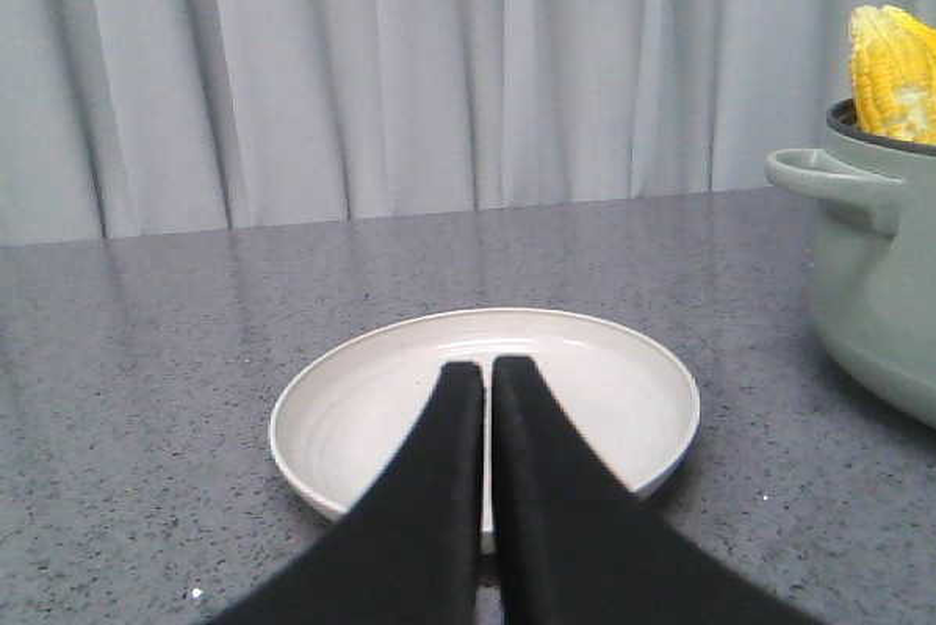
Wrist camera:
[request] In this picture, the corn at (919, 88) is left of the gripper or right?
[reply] right
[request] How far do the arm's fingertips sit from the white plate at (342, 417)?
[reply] approximately 28.2 cm
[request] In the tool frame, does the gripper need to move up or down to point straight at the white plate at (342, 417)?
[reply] down
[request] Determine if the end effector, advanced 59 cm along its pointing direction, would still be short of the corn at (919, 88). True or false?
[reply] false
